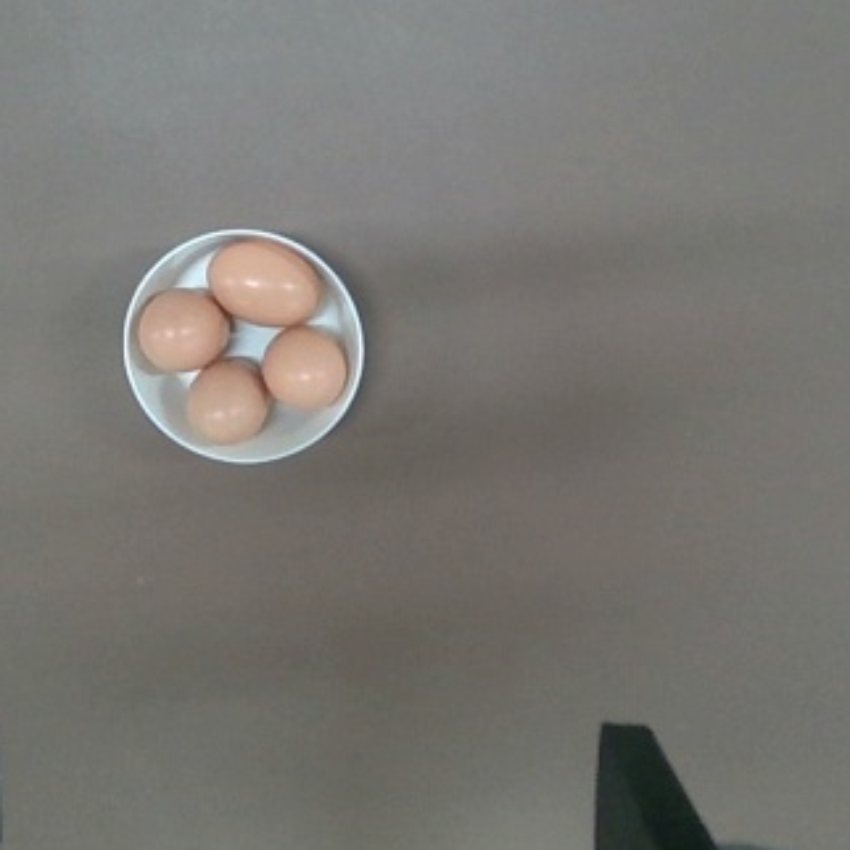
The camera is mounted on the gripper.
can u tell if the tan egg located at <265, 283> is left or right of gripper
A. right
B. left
B.
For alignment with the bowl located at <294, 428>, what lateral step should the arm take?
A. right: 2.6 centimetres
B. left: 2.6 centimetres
B.
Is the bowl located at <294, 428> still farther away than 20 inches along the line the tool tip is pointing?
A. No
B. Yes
A.
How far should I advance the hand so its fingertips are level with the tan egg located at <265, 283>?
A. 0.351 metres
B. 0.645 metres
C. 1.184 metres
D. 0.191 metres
A.
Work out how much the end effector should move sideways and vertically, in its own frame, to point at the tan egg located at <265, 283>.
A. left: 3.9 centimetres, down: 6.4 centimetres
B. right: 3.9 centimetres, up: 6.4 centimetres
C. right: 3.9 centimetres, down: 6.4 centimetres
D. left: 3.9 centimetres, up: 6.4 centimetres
D.
